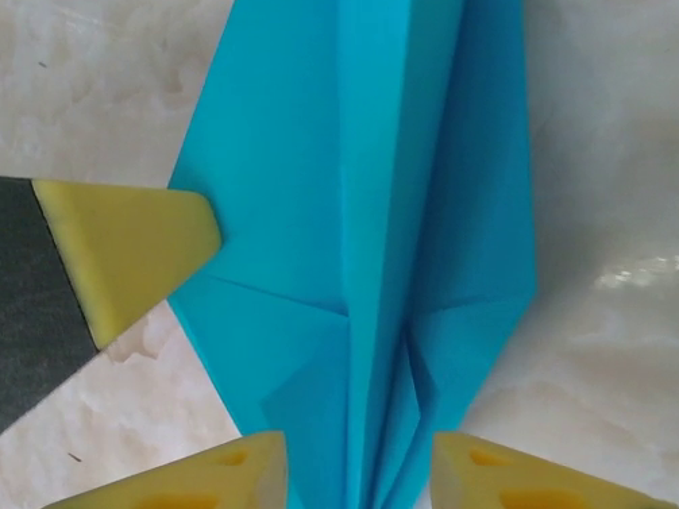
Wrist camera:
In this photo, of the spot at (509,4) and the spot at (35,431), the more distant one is the spot at (35,431).
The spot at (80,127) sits 25.8 centimeters from the camera.
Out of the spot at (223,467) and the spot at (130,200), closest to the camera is the spot at (223,467).
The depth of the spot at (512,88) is 12.5 centimeters.
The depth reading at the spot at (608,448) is 12.0 centimeters.
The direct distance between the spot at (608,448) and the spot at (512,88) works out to 8.8 centimeters.
